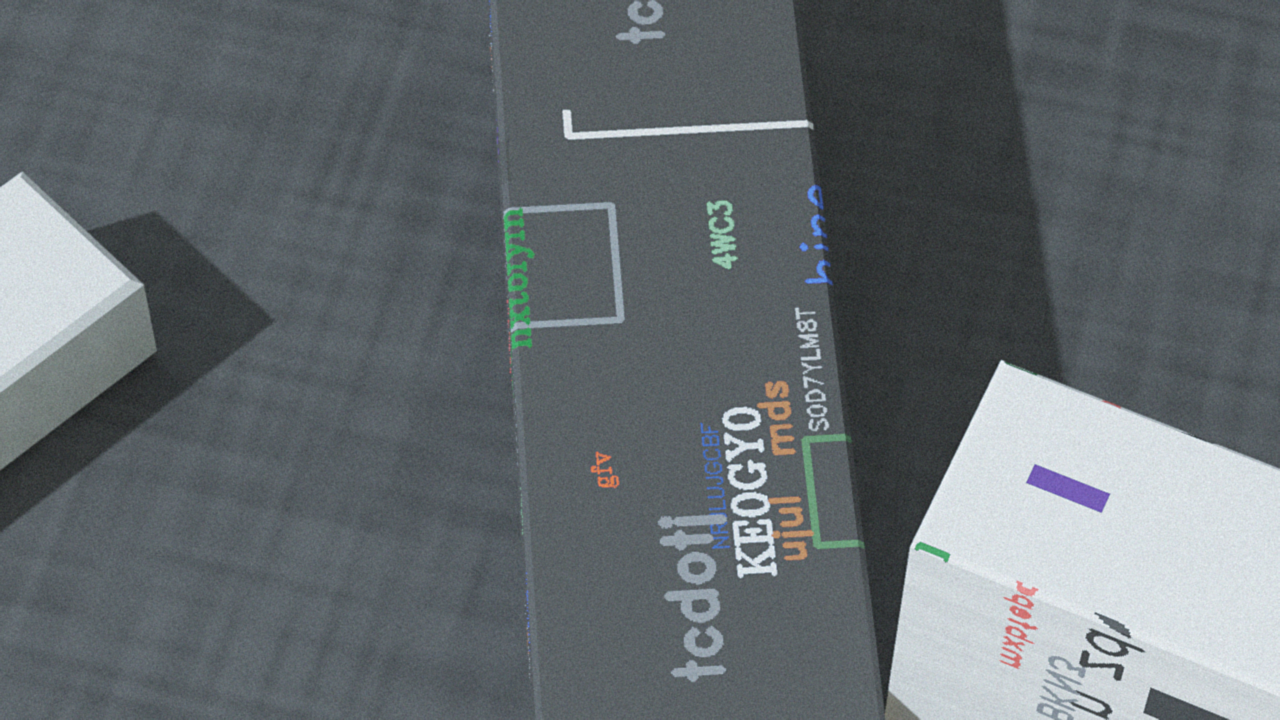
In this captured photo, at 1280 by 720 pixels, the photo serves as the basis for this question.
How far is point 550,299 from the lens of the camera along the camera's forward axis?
1.480 feet

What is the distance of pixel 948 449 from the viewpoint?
482 mm

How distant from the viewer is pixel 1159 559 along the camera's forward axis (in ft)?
1.287

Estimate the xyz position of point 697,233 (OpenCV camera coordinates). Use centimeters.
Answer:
(0.7, -1.7, 45.7)

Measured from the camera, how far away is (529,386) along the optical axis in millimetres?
444

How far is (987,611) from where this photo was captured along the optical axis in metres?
0.398

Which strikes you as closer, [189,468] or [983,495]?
[983,495]

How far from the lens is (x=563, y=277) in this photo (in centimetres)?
45.3

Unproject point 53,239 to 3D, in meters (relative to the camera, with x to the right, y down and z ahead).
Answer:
(-0.080, -0.016, 0.476)

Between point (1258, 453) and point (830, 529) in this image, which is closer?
point (830, 529)

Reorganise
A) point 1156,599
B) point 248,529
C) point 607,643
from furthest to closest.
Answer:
point 248,529
point 607,643
point 1156,599

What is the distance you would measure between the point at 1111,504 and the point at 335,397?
0.131 metres

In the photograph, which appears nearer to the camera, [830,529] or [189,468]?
[830,529]

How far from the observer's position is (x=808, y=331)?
1.473 feet

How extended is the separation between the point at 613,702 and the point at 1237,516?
0.258 ft

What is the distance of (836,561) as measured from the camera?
0.431 metres

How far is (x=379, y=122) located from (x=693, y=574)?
0.111 m

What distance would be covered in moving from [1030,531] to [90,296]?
0.472 feet

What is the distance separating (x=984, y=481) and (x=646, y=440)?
57mm

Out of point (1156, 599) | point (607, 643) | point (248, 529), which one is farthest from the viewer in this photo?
point (248, 529)

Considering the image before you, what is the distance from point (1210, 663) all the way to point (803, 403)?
0.076 m

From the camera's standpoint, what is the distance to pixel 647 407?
1.452 ft

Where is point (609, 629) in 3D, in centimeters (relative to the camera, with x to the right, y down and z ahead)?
(-0.4, 3.3, 42.6)
